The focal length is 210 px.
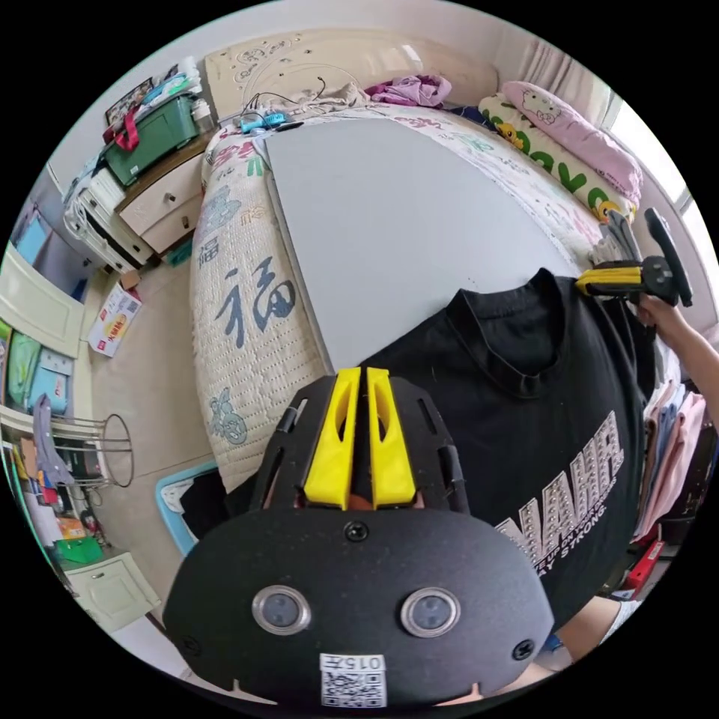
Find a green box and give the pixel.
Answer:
(149, 135)

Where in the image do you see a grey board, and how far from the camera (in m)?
(390, 240), 0.230 m

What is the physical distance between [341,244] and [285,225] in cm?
10.3

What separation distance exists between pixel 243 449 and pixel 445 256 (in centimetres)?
32.0

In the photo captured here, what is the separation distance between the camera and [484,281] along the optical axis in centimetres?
21.7

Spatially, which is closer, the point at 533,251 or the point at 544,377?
the point at 544,377

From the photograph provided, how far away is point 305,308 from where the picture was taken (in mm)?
214

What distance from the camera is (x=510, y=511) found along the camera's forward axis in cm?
15.0

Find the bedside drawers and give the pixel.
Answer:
(162, 205)

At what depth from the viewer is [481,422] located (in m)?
0.17

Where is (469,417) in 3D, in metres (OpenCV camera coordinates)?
(0.098, 0.046, 0.173)

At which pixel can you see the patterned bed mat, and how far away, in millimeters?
(240, 299), 231 millimeters

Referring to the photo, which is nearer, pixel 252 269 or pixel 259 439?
pixel 259 439

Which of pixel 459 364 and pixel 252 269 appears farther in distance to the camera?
pixel 252 269

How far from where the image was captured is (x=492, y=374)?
18.1 cm

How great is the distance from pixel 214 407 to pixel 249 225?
27.7 cm

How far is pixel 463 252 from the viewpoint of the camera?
229 millimetres

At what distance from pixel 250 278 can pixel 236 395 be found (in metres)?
0.15

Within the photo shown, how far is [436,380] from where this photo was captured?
0.18m

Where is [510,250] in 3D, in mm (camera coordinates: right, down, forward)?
(219, -171, 237)

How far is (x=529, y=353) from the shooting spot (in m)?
0.19
